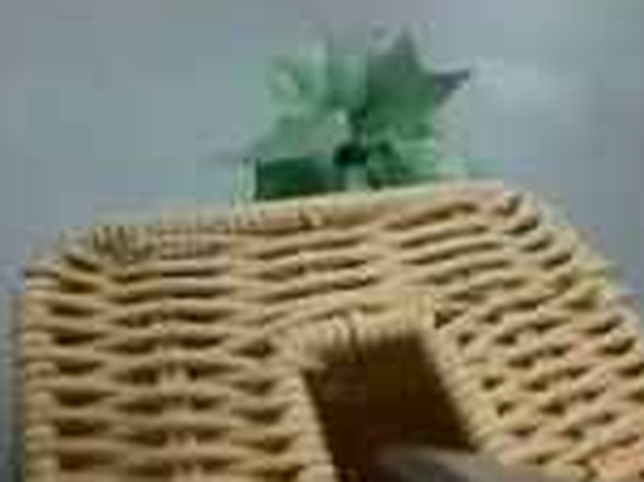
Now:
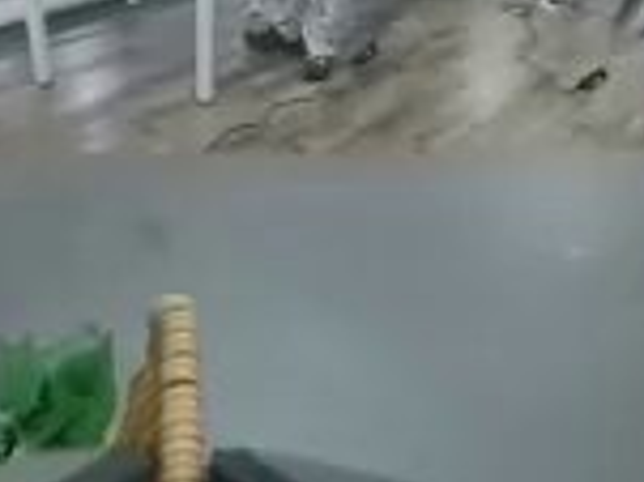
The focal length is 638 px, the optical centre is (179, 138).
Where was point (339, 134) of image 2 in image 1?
out of view
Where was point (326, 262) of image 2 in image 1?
[477, 16]
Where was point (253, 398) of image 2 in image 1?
[476, 129]
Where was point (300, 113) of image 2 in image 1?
out of view
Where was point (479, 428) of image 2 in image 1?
out of view
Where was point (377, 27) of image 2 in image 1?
out of view
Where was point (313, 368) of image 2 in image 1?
[518, 103]
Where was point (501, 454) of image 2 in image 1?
out of view
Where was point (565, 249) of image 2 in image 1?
out of view
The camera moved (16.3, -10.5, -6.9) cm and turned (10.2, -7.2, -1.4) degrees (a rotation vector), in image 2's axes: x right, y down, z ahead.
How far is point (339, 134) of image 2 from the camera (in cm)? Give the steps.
Same point in image 1: out of view, so can't triangulate
Depth ≈ 231.2 cm
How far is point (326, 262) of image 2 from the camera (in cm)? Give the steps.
Same point in image 1: (477, 16)
Lens distortion: too large to triangulate
Depth ≈ 49.7 cm
